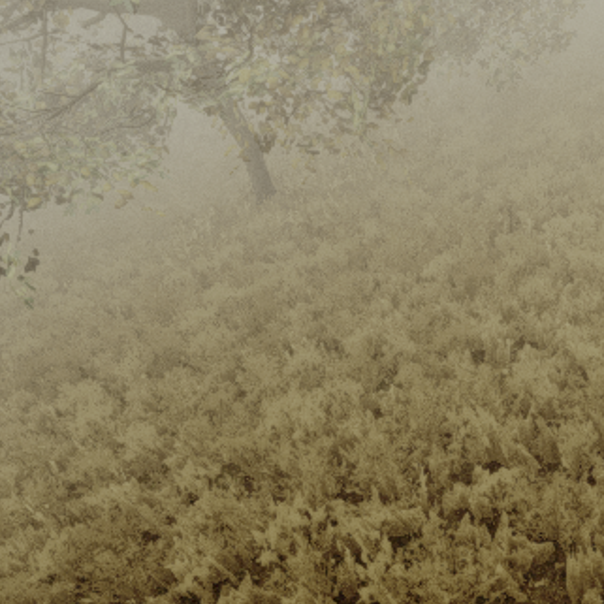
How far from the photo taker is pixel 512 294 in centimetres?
702

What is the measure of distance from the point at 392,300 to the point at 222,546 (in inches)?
179

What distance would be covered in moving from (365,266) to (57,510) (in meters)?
5.92

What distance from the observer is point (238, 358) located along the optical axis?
8567mm

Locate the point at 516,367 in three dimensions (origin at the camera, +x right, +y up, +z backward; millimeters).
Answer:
(2177, -677, -5887)

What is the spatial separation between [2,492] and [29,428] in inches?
50.4

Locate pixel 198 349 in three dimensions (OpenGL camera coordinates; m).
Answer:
(-1.33, -0.68, -8.14)

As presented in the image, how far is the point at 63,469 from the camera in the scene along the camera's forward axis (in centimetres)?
765

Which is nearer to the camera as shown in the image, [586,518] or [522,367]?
[586,518]

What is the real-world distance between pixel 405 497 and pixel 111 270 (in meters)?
9.64

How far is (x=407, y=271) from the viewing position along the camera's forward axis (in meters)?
8.99

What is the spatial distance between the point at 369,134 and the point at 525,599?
12.6 meters

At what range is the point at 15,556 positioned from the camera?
235 inches

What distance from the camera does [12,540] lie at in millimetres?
6133

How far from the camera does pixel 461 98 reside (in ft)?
52.6

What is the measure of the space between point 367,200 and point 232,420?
6.49 m

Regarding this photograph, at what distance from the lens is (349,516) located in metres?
4.78

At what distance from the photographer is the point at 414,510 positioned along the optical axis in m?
4.37

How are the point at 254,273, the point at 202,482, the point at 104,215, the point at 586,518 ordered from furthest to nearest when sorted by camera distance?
the point at 104,215 → the point at 254,273 → the point at 202,482 → the point at 586,518

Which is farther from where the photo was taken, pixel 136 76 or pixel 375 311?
pixel 136 76

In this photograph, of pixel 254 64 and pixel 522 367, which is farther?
pixel 254 64

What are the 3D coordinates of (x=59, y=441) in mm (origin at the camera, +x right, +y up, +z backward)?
(-3271, -1949, -8337)

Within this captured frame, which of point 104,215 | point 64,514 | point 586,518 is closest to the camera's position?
point 586,518
